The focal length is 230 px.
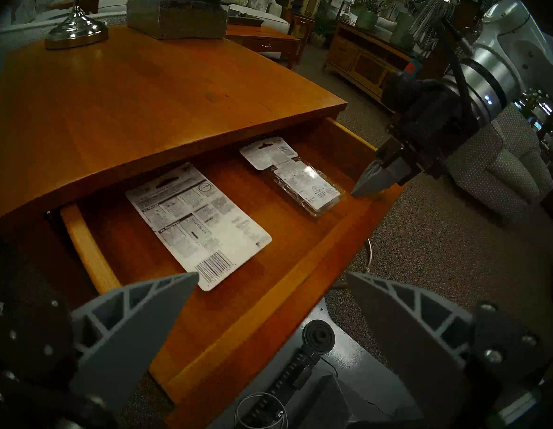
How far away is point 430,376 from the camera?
2.25 inches

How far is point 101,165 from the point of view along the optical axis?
0.570 feet

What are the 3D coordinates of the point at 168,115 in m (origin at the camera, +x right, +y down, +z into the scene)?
(-0.123, -0.113, 0.248)

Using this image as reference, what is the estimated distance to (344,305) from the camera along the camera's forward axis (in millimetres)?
847

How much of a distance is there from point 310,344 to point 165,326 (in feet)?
2.068

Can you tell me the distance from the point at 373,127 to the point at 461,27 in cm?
112.8

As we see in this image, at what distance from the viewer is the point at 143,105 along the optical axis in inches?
9.78

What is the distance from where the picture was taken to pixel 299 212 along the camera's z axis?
35.3 cm

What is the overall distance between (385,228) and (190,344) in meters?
1.217

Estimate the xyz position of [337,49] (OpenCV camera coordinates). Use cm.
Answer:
(82.8, -221.3, 283.7)

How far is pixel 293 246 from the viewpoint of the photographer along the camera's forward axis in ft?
1.011

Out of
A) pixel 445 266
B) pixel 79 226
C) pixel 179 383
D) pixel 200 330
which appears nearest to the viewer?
pixel 179 383

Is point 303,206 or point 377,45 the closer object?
point 303,206

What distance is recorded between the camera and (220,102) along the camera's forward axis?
30.1 cm

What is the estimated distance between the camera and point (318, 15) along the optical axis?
4013 mm

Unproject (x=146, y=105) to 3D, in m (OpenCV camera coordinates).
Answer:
(-0.155, -0.130, 0.250)

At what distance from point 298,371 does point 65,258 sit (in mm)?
547

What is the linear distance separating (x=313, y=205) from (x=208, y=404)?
0.853 ft

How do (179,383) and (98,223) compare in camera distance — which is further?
(98,223)

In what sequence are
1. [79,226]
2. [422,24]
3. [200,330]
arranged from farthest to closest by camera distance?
[422,24] → [200,330] → [79,226]

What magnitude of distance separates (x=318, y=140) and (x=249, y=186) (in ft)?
0.661

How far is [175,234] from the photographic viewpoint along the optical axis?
24.7 centimetres

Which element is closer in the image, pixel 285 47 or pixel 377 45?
pixel 285 47
